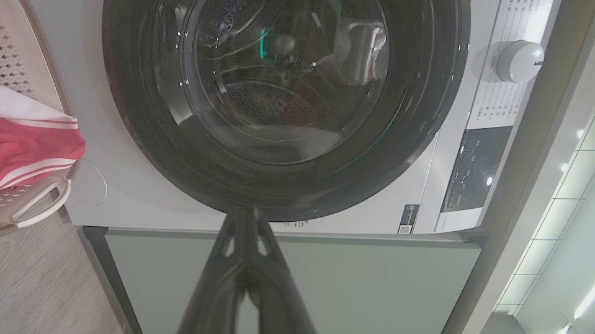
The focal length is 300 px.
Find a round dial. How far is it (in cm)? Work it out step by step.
Pixel: (518, 61)
Opposite edges: (515, 82), (524, 40)
Size in pixels = sqrt((524 - 515)**2 + (82 - 40)**2) = 43 px
True size ~ 5.7 cm
Distance from the camera = focal length * true size / size in pixels = 300 * 5.7 / 43 = 39.8 cm
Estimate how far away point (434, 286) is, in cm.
66.9
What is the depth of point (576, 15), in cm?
40.7
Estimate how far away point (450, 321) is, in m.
0.743
